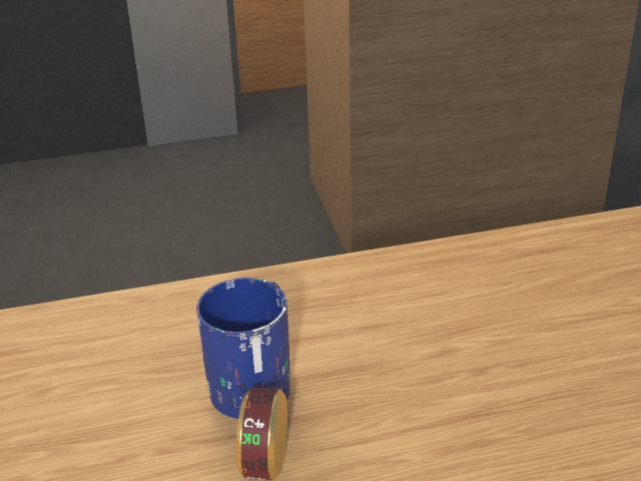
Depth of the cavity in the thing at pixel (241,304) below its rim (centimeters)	11.1 centimeters
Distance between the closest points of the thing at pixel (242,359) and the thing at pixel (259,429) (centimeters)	1.8 centimeters
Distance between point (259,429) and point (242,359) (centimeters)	9.0 centimeters
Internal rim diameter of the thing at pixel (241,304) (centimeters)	8.6 centimeters
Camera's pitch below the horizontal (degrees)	34°
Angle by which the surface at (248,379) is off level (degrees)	89°
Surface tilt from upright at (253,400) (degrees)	89°
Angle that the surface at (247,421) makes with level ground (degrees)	30°
